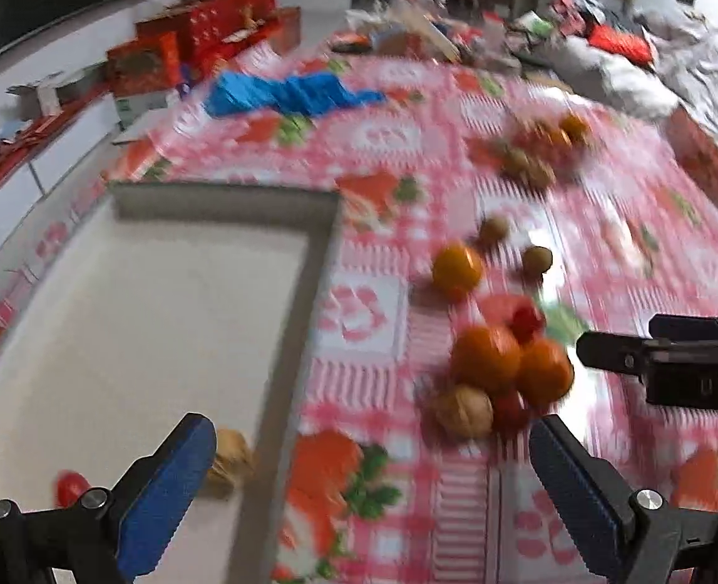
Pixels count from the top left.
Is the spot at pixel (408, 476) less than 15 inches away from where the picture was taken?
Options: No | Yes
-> Yes
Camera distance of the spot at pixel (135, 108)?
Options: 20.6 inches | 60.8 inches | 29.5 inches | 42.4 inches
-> 60.8 inches
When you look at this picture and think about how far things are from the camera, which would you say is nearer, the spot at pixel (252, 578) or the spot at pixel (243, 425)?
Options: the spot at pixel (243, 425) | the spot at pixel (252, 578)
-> the spot at pixel (252, 578)
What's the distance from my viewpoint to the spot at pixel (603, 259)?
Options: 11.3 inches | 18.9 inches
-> 11.3 inches
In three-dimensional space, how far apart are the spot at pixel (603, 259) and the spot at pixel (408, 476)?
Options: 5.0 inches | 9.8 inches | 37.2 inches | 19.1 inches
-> 9.8 inches
